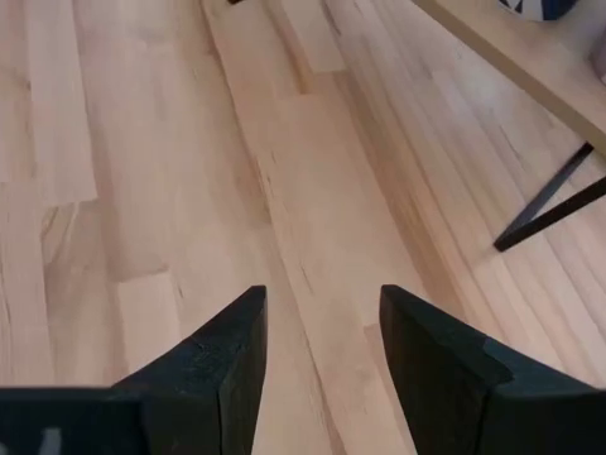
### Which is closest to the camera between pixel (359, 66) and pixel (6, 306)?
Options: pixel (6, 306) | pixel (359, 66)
pixel (6, 306)

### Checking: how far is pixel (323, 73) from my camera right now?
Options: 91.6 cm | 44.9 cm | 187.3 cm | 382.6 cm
44.9 cm

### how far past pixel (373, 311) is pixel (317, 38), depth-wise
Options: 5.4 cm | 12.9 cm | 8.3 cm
12.9 cm

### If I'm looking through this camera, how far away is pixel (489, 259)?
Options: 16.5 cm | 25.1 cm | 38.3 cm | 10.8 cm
38.3 cm

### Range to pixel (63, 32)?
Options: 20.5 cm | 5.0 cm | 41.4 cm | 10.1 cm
41.4 cm

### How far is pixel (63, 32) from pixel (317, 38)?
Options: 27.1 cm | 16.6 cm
27.1 cm

